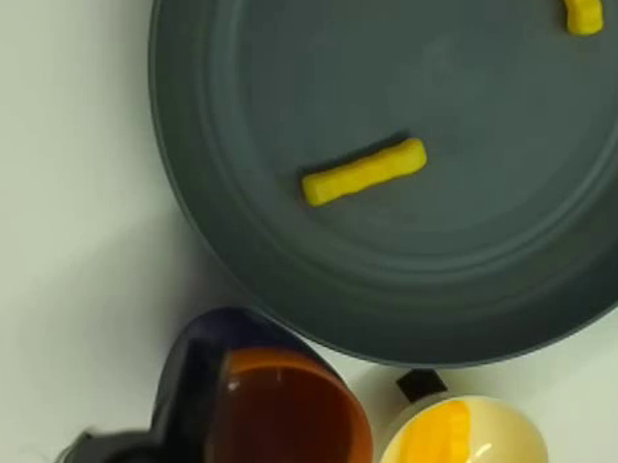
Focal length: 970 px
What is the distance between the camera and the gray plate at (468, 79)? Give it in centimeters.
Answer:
Depth: 41.6 cm.
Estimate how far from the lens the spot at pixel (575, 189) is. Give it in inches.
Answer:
I'd estimate 17.2 in.
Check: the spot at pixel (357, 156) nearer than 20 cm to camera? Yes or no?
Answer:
no
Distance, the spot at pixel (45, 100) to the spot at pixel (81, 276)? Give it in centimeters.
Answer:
That's roughly 7.4 cm.
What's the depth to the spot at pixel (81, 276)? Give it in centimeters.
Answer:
40.5 cm.
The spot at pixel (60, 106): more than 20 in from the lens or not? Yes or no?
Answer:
no
